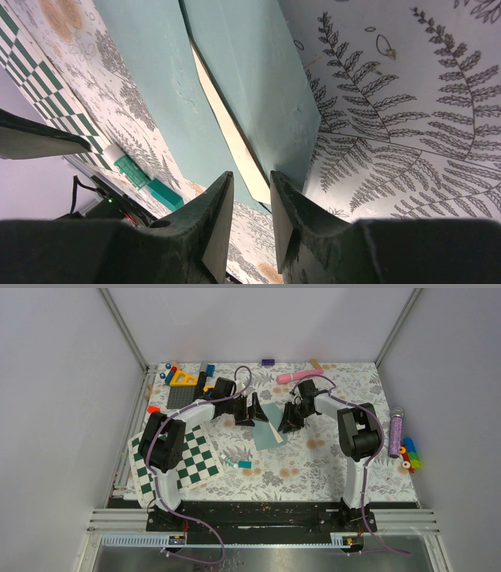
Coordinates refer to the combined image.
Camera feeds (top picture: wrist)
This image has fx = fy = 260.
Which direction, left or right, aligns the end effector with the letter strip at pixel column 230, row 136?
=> Left for the letter strip at pixel column 230, row 136.
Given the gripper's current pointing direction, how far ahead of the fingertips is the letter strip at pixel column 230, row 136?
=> Approximately 1.2 inches.
